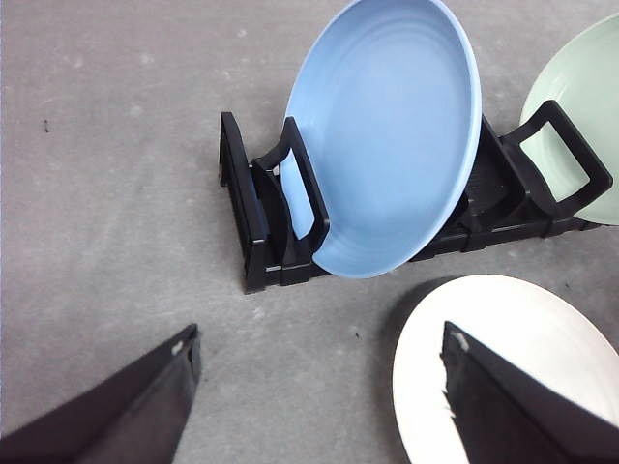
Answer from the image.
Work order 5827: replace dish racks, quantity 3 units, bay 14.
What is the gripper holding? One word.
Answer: Nothing
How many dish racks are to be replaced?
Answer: The work order calls for 3 units to be replaced.
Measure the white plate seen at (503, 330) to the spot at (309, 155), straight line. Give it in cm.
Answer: 22.4 cm
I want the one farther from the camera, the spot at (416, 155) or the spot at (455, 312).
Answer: the spot at (455, 312)
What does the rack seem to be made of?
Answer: Black plastic
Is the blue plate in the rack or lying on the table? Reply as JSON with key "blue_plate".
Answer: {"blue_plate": "in the rack"}
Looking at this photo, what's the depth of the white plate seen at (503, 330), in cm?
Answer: 37.4 cm
